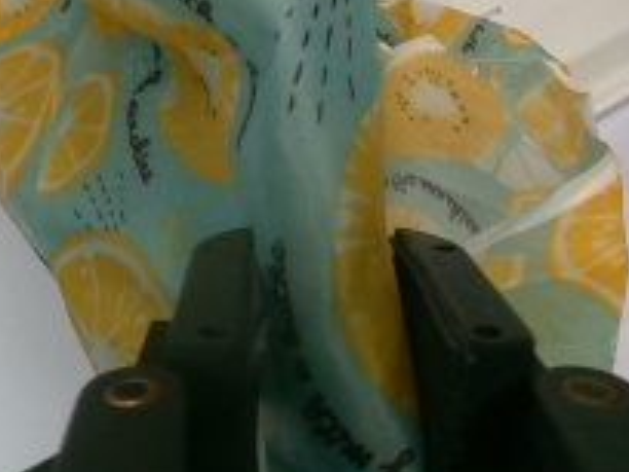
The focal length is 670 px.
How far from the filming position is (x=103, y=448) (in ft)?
0.198

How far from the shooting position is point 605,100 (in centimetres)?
38.9

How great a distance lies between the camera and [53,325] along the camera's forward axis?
0.320m

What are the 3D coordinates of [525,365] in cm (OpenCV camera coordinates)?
(2.4, 1.5, 8.0)

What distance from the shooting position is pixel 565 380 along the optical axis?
0.249 ft

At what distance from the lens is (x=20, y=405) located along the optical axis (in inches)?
12.39

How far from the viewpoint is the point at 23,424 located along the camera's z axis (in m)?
0.314

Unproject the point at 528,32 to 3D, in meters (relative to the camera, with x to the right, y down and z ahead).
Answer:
(0.116, -0.112, 0.379)

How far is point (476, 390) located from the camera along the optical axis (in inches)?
3.16

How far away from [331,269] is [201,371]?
0.96 inches

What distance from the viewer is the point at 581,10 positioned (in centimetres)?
38.8

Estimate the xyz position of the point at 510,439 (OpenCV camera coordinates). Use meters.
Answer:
(0.024, 0.025, 0.083)

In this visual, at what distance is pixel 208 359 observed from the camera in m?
0.075
